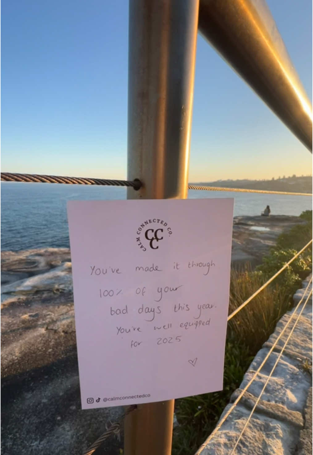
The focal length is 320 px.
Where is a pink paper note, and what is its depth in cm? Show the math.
Location: (149, 297)
Endpoints: (142, 402), (158, 200)
Size in pixels = √((158 - 142)² + (402 - 200)²) = 203 px
True size ≈ 19.8 cm
Depth = focal length × true size / size in pixels = 320 × 19.8 / 203 = 31.2 cm
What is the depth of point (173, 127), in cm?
28.5
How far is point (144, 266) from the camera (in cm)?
30.4
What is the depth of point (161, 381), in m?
0.335
